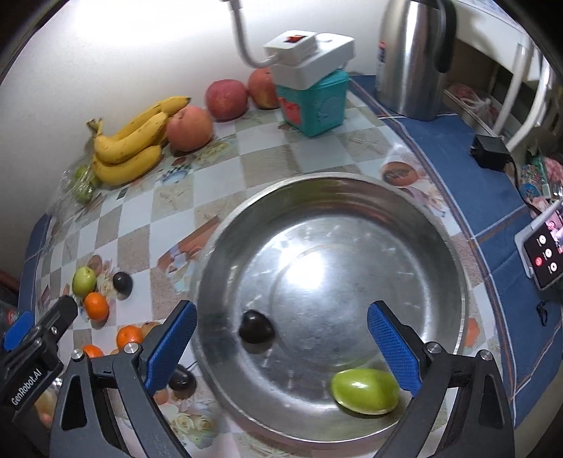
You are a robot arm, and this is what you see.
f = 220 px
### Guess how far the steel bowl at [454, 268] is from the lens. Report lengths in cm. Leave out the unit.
14.1

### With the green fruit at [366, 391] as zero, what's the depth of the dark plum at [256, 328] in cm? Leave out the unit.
4.4

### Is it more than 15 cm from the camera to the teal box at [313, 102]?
yes

